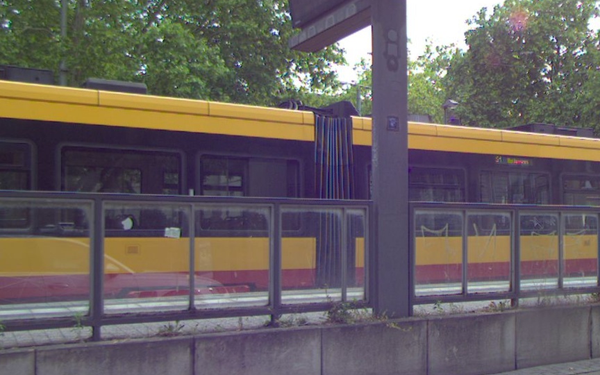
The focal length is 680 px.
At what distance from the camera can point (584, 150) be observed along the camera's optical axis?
1498 centimetres

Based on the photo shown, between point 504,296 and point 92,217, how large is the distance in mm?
3807

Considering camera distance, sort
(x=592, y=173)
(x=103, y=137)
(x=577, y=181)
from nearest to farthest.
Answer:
(x=103, y=137)
(x=592, y=173)
(x=577, y=181)

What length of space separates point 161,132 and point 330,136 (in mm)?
2978

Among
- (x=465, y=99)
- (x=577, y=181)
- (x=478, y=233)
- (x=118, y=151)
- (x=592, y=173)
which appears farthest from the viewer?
(x=465, y=99)

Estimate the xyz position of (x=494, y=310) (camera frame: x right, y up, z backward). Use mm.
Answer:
(1748, -1052, -5960)

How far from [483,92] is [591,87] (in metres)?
8.04

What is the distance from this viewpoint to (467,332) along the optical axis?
5824 millimetres

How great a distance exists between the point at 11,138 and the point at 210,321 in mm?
5939

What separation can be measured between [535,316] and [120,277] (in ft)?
21.1

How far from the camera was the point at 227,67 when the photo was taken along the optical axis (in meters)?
30.4

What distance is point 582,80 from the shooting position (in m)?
49.0

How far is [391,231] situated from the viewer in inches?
226

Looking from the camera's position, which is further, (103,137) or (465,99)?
(465,99)

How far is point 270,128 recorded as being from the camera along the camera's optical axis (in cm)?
1157

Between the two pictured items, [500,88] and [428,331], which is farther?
[500,88]

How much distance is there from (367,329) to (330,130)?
7104 millimetres

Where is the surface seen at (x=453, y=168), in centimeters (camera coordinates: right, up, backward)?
(306, 36, -1336)

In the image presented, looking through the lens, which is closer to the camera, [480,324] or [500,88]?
[480,324]

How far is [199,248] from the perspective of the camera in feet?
35.8

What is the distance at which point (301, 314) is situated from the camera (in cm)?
552

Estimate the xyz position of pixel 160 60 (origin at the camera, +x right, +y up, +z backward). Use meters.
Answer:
(-5.21, 4.55, -26.55)

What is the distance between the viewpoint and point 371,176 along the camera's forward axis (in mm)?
5598
